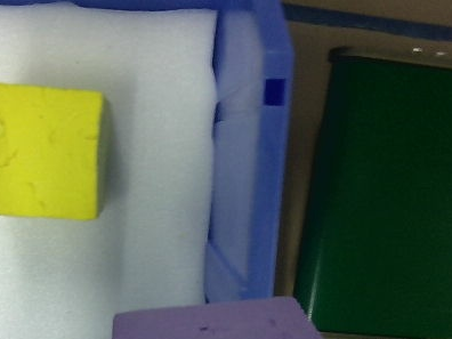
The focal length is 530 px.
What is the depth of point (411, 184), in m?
0.286
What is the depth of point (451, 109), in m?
0.279
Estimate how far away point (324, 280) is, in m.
0.294
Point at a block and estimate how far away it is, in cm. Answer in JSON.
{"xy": [43, 143], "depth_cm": 25.1}
